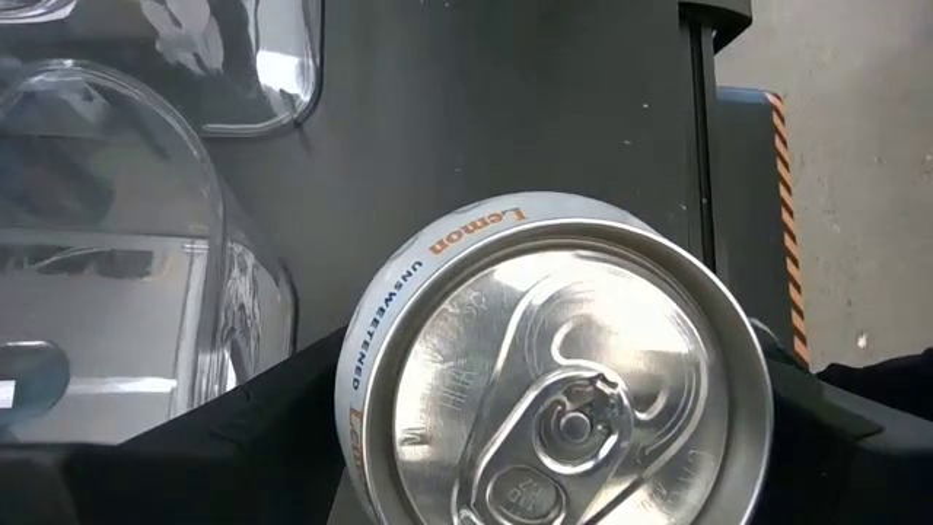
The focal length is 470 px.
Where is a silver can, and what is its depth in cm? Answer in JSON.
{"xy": [551, 400], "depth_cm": 6.6}
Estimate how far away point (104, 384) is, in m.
0.169
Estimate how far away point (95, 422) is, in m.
0.167
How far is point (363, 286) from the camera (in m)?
0.187
